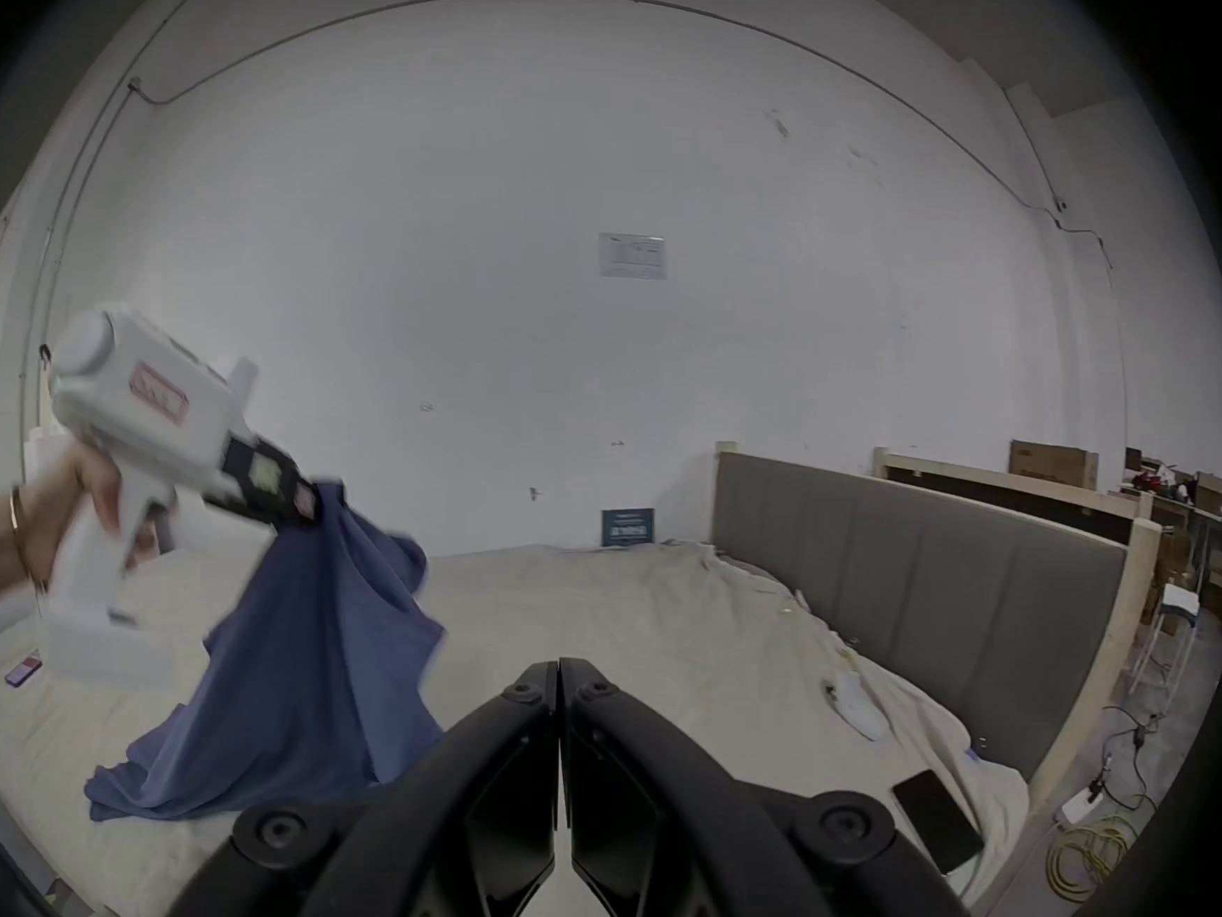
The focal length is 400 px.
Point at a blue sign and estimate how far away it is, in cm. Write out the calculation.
Location: (624, 525)
Edges: (602, 528), (653, 526)
Span in the image = √((653 − 602)² + (528 − 526)²) = 51 px
Physical span ≈ 17.3 cm
Depth = focal length × physical span ÷ span in the image = 400 × 17.3 ÷ 51 = 135.7 cm
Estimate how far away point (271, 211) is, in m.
0.99
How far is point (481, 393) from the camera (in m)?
1.19
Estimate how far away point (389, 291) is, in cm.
110.8
